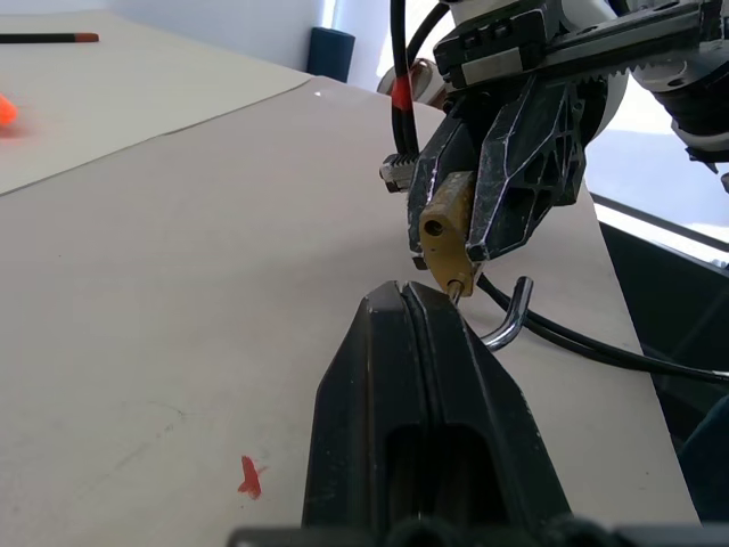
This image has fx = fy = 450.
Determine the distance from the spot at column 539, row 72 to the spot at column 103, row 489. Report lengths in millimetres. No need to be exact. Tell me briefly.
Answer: About 184 mm apart.
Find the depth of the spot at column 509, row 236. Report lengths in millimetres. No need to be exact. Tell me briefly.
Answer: Close to 104 mm.
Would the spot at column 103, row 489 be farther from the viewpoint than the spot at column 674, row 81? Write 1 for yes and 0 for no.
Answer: 0
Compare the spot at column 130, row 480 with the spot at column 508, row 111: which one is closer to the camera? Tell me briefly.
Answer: the spot at column 508, row 111
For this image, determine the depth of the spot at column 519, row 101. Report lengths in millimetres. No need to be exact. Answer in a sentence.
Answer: The spot at column 519, row 101 sits about 123 mm away.
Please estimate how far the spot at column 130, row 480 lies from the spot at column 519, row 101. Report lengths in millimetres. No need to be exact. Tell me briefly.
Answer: About 166 mm, straight-line.
